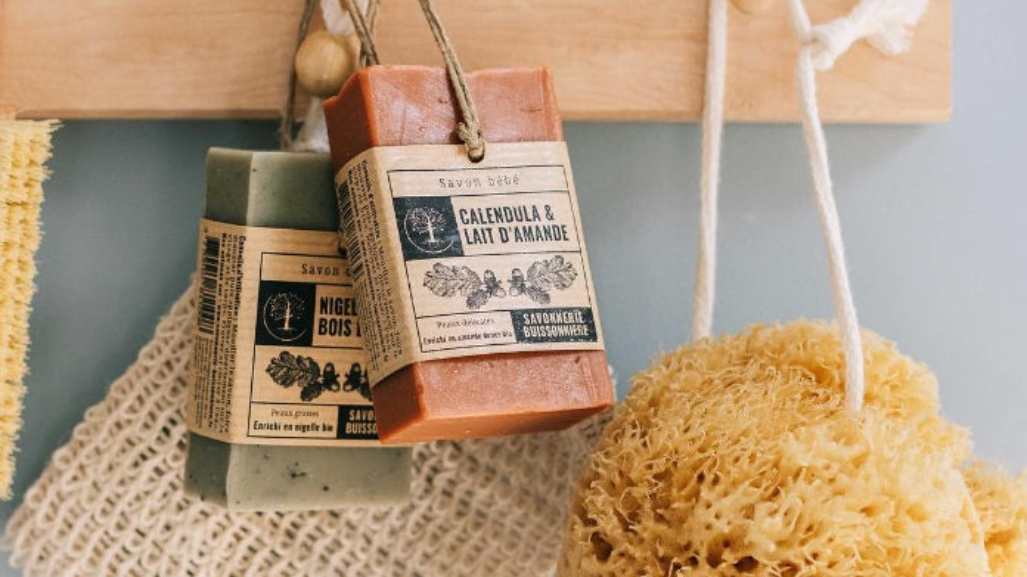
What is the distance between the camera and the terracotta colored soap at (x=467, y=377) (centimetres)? 37.7 cm
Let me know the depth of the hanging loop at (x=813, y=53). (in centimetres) 41.4 cm
